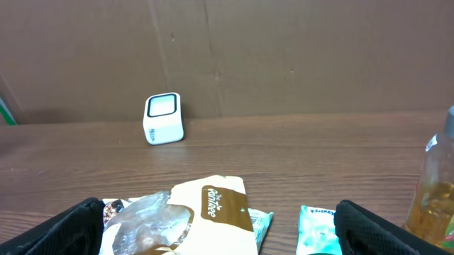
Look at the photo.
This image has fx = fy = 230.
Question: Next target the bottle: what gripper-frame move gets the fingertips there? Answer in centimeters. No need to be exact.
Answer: 20 centimetres to the right, 11 centimetres down, 9 centimetres forward

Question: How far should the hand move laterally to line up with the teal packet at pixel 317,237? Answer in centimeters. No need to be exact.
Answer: 10 centimetres to the right

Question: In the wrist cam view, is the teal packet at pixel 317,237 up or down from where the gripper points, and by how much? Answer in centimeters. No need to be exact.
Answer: 14 centimetres down

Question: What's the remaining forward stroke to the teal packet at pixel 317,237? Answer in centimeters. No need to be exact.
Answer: 11 centimetres

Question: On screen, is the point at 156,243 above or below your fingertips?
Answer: below

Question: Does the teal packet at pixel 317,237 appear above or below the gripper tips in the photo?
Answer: below

